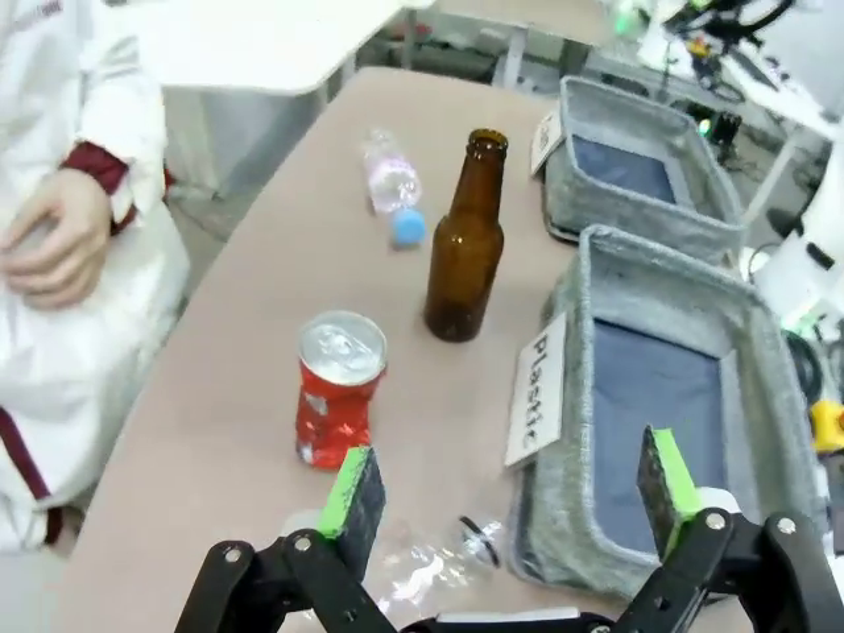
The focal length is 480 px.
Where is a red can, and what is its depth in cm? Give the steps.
Pixel: (340, 343)
Edge pixels: (300, 388), (373, 391)
Size in the image = √((373 − 300)² + (391 − 388)²) = 73 px
Physical size ≈ 4.3 cm
Distance = focal length × physical size / size in the image = 480 × 4.3 / 73 = 28.3 cm
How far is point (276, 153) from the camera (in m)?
2.001
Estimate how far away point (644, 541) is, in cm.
31.7
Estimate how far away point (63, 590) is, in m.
0.254
